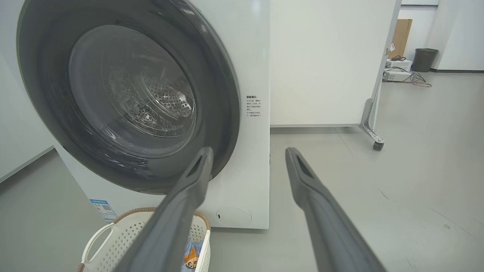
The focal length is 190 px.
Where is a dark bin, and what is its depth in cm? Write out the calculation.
Location: (425, 54)
Edge pixels: (414, 58), (432, 62)
Apparent size = √((432 − 414)² + (62 − 58)²) = 18 px
Real size ≈ 21.4 cm
Distance from the camera = focal length × real size / apparent size = 190 × 21.4 / 18 = 225.9 cm
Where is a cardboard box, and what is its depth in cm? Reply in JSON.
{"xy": [404, 23], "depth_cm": 227.9}
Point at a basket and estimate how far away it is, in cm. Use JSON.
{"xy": [126, 226], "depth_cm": 52.2}
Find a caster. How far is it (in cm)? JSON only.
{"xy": [377, 146], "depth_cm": 89.9}
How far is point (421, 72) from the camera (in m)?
2.299
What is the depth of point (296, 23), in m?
0.839
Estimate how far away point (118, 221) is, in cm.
50.3
